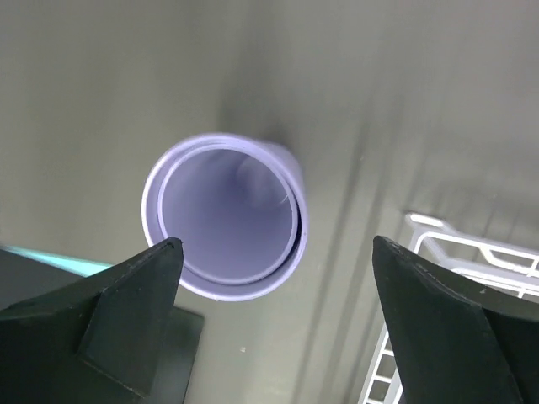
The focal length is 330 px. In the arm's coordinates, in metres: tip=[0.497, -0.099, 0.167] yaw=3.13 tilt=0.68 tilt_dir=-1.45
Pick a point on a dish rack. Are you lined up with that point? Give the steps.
Dish rack: at (506, 267)
Spot straight below the gripper: (294, 192)
Gap right in the image ≈ 0.181 m
Gap up in the image ≈ -0.062 m
Image right, in the arm's axes = (cos(yaw), sin(yaw)) = (cos(3.13), sin(3.13)) = (-1.000, 0.012)
Image up, in the arm's axes = (-sin(yaw), cos(yaw)) = (-0.012, -1.000)
Move = gap right × image right + gap up × image up = 0.181 × (-1.000, 0.012) + (-0.062) × (-0.012, -1.000) = (-0.180, 0.064) m
New position = tip + move = (0.497, -0.099) + (-0.180, 0.064) = (0.317, -0.035) m
Length of the move = √((-0.180)² + 0.064²) = 0.191 m
Lined up (within 0.02 m)? 0.191 ≥ 0.02, so no
